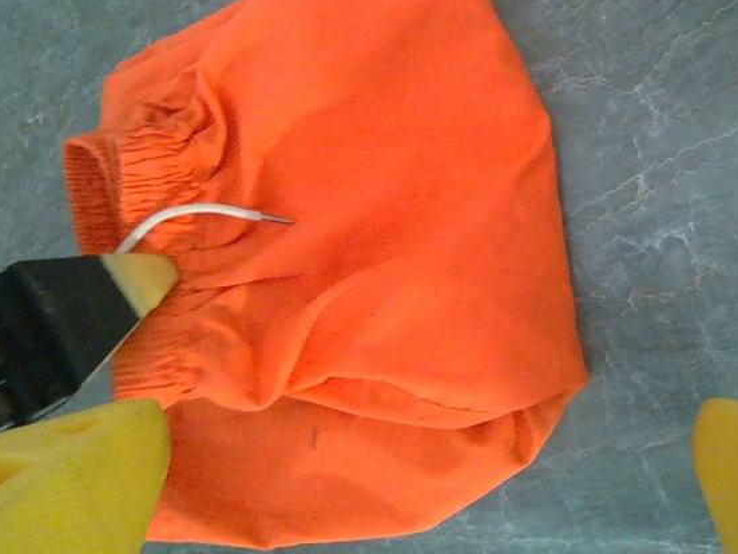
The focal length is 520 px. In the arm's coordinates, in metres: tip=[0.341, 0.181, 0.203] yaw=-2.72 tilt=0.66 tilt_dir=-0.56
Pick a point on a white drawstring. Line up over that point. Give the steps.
White drawstring: pixel (193, 209)
Where the gripper would land: (569, 330)
Gap right in the picture ~ -0.187 m
Gap up in the picture ~ 0.061 m
Picture right, in the arm's axes = (cos(yaw), sin(yaw)) = (cos(-2.72), sin(-2.72)) = (-0.912, -0.409)
Picture up, in the arm's axes = (-sin(yaw), cos(yaw)) = (0.409, -0.912)
Move = gap right * picture right + gap up * picture up = -0.187 * (-0.912, -0.409) + 0.061 * (0.409, -0.912) = (0.195, 0.021) m
Target = tip + move = (0.341, 0.181) + (0.195, 0.021) = (0.536, 0.202) m
Distance to move = sqrt(0.195**2 + 0.021**2) = 0.196 m
Already lined up (within 0.02 m)? 0.196 >= 0.02, so no
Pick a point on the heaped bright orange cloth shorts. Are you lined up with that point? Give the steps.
Heaped bright orange cloth shorts: pixel (360, 365)
Where the gripper would land: (569, 330)
Gap right in the picture ~ -0.088 m
Gap up in the picture ~ -0.015 m
Picture right, in the arm's axes = (cos(yaw), sin(yaw)) = (cos(-2.72), sin(-2.72)) = (-0.912, -0.409)
Picture up, in the arm's axes = (-sin(yaw), cos(yaw)) = (0.409, -0.912)
Move = gap right * picture right + gap up * picture up = -0.088 * (-0.912, -0.409) + (-0.015) * (0.409, -0.912) = (0.074, 0.050) m
Target = tip + move = (0.341, 0.181) + (0.074, 0.050) = (0.415, 0.231) m
Distance to move = sqrt(0.074**2 + 0.050**2) = 0.089 m
Lined up (within 0.02 m)? 0.089 >= 0.02, so no
